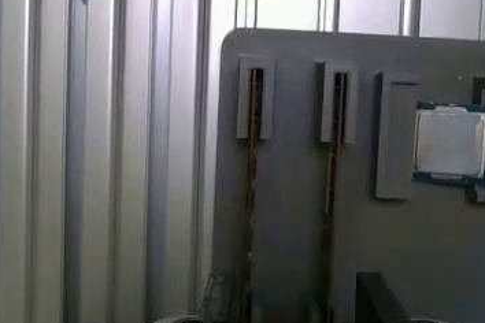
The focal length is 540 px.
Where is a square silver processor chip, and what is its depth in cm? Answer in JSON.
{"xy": [454, 133], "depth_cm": 24.6}
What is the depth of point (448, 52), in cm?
25.3
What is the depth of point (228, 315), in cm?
12.4
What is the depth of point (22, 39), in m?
0.252
